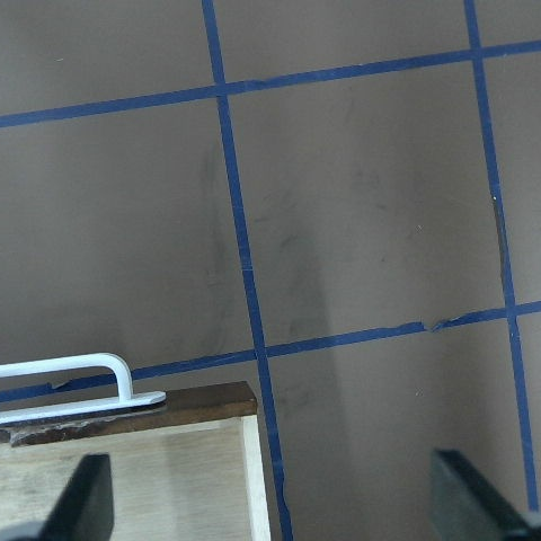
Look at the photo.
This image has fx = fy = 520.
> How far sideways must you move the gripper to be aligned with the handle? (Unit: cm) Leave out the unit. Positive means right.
-8.5
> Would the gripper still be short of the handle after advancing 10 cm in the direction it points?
Yes
